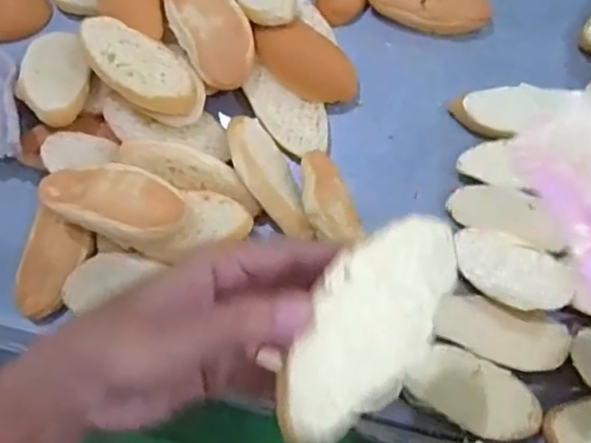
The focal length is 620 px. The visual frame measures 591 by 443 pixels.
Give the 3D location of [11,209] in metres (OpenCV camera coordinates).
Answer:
(-0.197, -0.010, 0.444)

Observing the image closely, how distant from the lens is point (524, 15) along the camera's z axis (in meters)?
0.441

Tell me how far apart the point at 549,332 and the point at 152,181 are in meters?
0.258

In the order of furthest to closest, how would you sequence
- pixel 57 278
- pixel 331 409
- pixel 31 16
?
pixel 31 16, pixel 57 278, pixel 331 409

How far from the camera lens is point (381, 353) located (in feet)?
0.802

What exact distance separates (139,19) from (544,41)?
0.954ft

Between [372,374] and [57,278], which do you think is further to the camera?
[57,278]

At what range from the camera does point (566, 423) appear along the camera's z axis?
36.3 cm

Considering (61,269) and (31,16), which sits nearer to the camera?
(61,269)

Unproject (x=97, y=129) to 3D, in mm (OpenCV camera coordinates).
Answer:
(-138, -65, 438)

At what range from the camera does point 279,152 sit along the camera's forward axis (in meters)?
0.418

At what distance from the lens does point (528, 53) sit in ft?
1.425

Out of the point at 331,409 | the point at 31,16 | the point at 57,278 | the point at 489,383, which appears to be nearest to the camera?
the point at 331,409

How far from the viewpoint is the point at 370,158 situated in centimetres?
42.7

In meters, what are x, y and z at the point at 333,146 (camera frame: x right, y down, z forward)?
(0.027, -0.053, 0.426)

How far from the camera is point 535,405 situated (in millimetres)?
362

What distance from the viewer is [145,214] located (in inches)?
14.77

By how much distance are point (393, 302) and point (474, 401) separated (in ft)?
0.510

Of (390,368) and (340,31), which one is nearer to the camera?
(390,368)

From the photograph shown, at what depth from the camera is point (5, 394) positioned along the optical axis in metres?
0.276

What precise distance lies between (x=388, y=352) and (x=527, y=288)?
17.2cm

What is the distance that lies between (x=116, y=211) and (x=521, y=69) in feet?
0.971

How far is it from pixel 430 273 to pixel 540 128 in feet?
0.237
